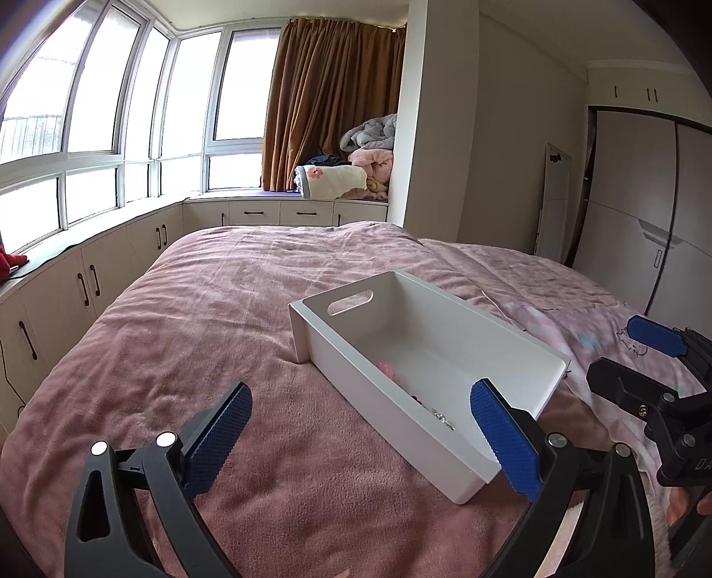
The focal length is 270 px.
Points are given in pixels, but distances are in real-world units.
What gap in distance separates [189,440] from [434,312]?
0.344 metres

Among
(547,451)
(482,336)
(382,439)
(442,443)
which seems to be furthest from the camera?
(482,336)

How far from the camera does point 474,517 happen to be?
179 millimetres

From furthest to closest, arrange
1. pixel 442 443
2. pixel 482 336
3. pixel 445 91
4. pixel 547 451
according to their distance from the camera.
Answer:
pixel 445 91, pixel 482 336, pixel 442 443, pixel 547 451

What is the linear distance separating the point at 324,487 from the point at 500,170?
2.020m

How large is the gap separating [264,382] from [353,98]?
2348 mm

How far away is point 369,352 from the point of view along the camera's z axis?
401mm

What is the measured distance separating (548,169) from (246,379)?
240.9 centimetres

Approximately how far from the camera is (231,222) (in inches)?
64.23

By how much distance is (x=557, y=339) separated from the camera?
409 mm

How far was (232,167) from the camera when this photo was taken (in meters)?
1.985

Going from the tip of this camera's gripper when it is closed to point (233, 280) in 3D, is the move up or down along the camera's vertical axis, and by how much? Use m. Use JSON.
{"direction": "up", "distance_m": 0.092}

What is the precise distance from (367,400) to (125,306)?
498 mm

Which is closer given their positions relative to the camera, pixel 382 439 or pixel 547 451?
pixel 547 451

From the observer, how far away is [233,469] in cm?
21.2

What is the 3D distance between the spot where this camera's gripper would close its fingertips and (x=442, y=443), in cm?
9.1

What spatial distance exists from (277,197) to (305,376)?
1.595 meters

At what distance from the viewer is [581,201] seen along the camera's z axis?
1.763 m

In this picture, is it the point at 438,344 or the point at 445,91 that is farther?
the point at 445,91

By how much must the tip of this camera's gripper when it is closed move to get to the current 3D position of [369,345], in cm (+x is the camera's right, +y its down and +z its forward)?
(1.6, 2.4, 28.4)

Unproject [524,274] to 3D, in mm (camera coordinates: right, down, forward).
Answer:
(610, -121, 870)

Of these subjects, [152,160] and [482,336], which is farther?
[152,160]

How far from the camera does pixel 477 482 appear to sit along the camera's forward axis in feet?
0.544

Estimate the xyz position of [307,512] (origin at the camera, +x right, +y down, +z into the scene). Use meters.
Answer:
(-0.045, 0.179, 0.186)

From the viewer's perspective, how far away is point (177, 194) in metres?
1.790

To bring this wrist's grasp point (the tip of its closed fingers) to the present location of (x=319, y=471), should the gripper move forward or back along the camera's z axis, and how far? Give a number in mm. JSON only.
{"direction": "forward", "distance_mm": 96}

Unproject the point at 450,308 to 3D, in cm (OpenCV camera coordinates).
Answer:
(12.0, 0.2, 34.4)
